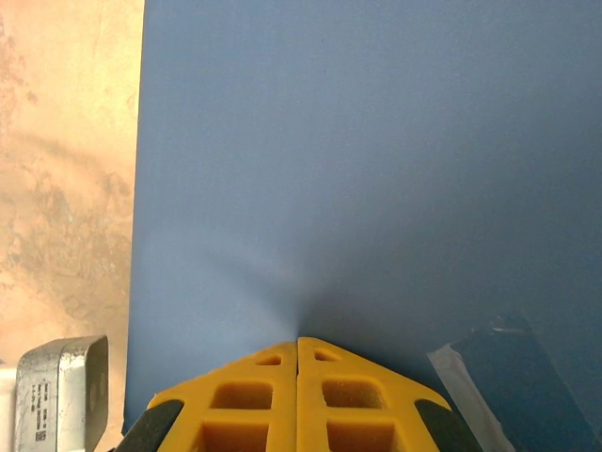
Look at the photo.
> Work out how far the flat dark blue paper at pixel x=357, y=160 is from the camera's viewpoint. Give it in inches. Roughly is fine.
Around 3 inches
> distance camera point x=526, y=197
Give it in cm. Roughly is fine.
Around 6 centimetres
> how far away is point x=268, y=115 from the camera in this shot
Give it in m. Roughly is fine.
Around 0.09 metres
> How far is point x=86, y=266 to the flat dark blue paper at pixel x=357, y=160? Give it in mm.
Around 281 millimetres
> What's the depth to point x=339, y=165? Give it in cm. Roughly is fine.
Around 8 centimetres
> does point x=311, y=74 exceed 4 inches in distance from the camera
No
